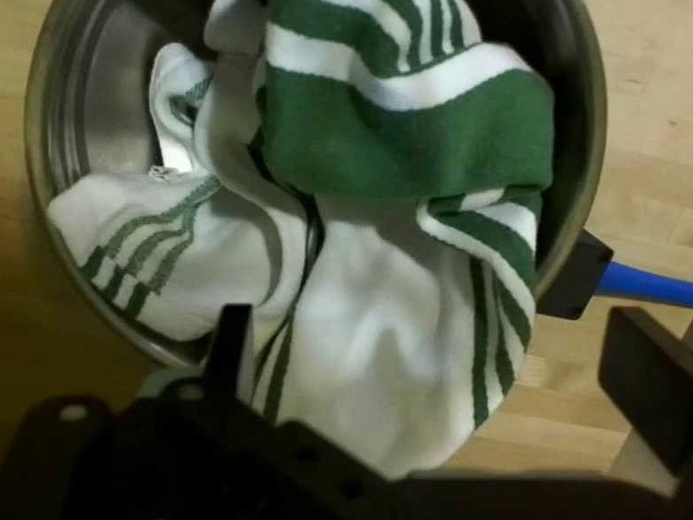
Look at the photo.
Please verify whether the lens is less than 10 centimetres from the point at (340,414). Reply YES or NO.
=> NO
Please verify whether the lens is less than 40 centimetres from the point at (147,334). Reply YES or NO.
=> YES
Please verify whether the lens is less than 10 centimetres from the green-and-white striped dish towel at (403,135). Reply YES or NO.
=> NO
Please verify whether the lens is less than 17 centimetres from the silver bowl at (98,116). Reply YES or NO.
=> NO
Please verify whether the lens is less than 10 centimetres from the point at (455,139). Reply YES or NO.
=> NO
